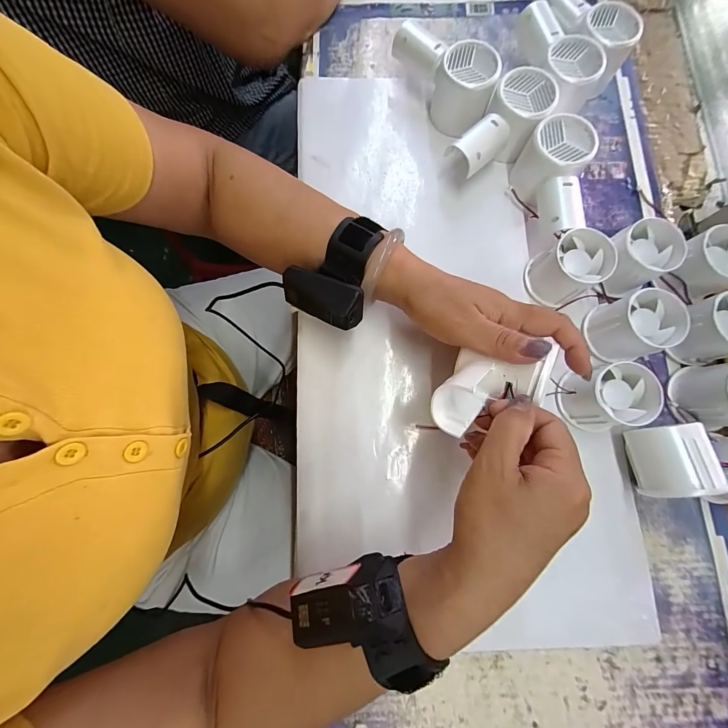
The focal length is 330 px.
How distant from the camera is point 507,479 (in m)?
0.180

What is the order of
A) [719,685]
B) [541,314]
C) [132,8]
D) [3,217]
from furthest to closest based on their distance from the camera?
[132,8] → [719,685] → [541,314] → [3,217]

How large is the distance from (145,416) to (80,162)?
0.155 metres

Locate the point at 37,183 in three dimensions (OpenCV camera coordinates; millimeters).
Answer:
(-164, -91, 167)

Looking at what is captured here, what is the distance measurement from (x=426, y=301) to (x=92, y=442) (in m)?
0.224

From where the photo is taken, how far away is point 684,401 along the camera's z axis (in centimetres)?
29.2

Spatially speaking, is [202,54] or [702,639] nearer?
[702,639]

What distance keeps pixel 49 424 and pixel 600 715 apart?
42.8 centimetres

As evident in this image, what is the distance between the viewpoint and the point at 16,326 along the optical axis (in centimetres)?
15.8

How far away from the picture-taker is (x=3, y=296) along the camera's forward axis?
0.507 ft

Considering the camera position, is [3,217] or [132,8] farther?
[132,8]

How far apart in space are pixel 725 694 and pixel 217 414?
0.497 metres

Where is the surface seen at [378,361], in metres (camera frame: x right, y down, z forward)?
(0.013, -0.002, 0.310)

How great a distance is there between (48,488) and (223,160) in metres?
0.260

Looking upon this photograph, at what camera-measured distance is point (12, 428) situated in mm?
155

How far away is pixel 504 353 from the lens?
0.728 feet

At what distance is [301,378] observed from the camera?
0.313 meters

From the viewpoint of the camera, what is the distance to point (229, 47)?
1.156 ft

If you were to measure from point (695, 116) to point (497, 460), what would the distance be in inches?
18.64

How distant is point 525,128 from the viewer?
316 millimetres

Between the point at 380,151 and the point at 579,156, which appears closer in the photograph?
the point at 579,156

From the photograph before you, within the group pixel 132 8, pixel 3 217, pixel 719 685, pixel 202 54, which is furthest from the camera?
pixel 202 54

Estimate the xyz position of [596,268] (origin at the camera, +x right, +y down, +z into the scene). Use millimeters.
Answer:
(204, -84, 292)
